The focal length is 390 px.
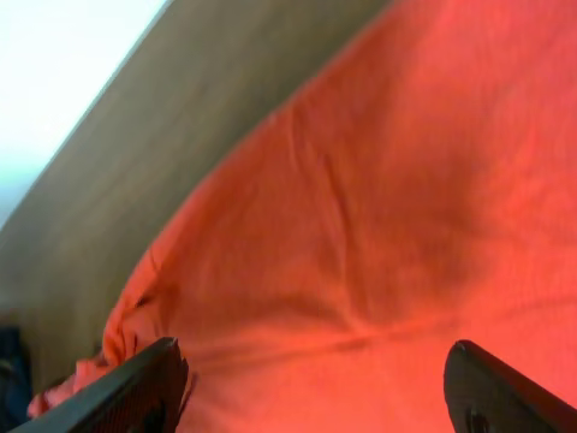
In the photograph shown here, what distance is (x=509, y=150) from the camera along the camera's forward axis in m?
0.157

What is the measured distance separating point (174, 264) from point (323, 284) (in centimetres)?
14.8

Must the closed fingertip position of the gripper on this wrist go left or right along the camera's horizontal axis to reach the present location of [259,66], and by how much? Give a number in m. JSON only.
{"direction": "left", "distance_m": 0.025}

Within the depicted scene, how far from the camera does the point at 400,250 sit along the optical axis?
0.188 metres

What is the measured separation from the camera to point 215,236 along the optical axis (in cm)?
28.6

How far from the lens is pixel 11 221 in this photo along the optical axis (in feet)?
2.099

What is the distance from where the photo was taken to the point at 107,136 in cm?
41.8

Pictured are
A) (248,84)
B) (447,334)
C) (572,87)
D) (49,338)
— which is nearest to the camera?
(572,87)

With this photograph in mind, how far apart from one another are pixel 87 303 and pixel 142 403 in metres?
0.408

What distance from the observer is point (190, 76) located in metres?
0.319

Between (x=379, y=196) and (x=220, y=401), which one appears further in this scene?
(x=220, y=401)

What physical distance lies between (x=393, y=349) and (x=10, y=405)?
57.0 cm

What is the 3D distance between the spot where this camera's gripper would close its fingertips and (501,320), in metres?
0.103

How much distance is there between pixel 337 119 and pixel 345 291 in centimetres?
9.5

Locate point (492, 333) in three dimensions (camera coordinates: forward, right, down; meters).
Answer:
(0.158, 0.086, 0.049)

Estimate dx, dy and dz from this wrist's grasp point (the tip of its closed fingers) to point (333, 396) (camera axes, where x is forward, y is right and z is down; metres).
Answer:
(0.116, 0.019, 0.063)

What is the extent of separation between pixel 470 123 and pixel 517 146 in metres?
0.023

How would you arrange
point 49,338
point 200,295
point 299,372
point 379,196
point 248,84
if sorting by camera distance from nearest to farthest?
1. point 379,196
2. point 299,372
3. point 248,84
4. point 200,295
5. point 49,338

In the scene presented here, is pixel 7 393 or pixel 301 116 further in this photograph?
pixel 7 393

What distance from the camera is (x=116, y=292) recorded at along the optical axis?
0.389m

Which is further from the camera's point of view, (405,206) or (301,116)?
(301,116)

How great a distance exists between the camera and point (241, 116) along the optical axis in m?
0.275

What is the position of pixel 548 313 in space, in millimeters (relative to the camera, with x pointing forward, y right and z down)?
(145, 102, 38)

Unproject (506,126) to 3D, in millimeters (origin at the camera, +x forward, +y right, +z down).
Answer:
(158, 92, -38)

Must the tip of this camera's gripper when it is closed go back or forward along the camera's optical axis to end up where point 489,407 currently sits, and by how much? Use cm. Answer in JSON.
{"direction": "back", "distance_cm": 2.4}

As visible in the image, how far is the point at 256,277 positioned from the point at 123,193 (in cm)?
20.3

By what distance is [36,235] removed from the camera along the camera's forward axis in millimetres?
557
